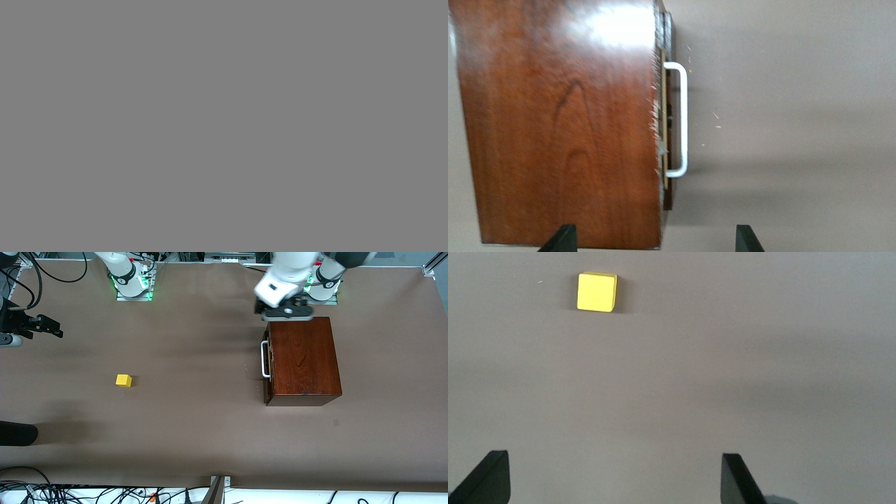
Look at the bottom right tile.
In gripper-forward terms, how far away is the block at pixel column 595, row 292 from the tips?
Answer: Roughly 35.0 centimeters.
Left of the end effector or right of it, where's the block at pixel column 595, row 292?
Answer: Left.
